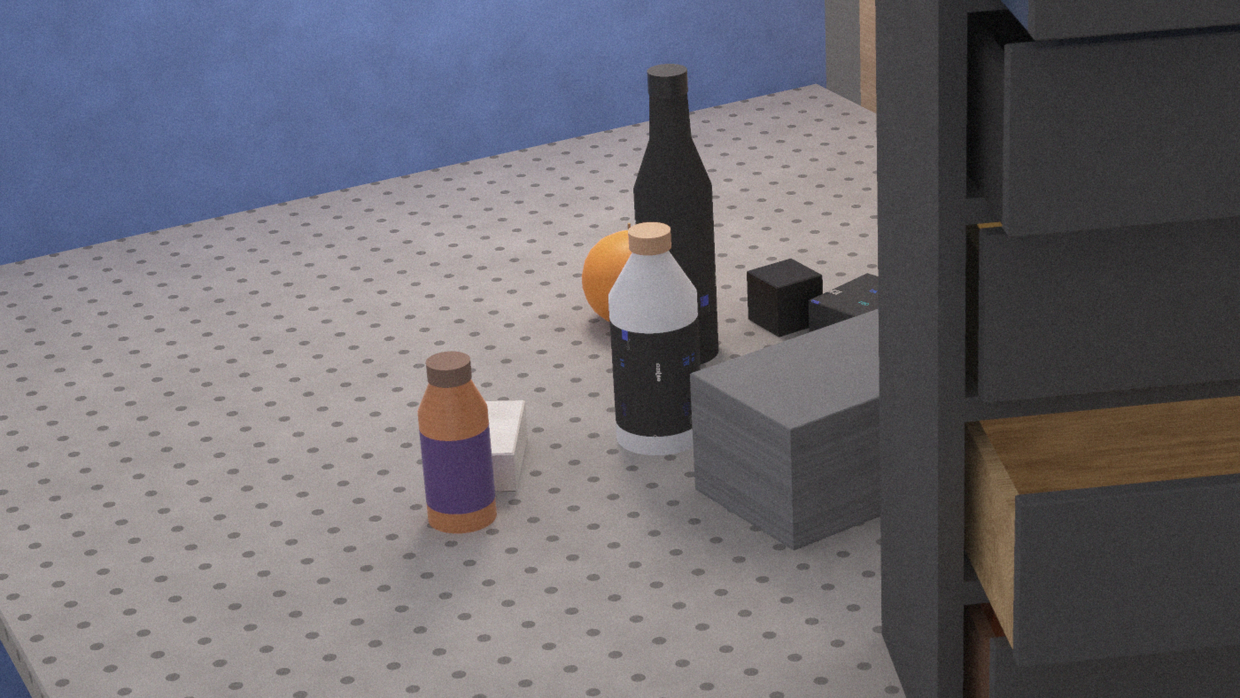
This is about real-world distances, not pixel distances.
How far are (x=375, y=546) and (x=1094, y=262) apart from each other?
0.606m

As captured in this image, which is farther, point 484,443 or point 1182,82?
point 484,443

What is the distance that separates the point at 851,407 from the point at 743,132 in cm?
80.0

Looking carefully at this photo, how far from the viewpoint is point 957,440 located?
127.2 centimetres

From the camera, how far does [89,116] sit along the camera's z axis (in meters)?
2.128

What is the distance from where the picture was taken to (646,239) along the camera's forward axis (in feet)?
5.531

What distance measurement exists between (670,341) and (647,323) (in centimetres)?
2.2

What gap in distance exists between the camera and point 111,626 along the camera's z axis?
61.45 inches

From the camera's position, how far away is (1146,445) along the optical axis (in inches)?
53.75

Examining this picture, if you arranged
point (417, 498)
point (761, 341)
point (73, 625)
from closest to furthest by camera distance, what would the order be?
1. point (73, 625)
2. point (417, 498)
3. point (761, 341)

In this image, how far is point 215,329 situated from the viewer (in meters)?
1.986

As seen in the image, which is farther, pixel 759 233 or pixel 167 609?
pixel 759 233

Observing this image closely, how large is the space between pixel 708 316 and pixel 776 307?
0.222 ft

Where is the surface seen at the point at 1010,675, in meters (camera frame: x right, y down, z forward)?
(0.207, 0.173, 1.285)

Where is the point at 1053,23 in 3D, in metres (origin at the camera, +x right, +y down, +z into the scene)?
(0.193, -0.145, 1.077)

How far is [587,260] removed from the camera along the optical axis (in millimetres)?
1928

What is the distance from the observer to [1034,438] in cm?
135.6
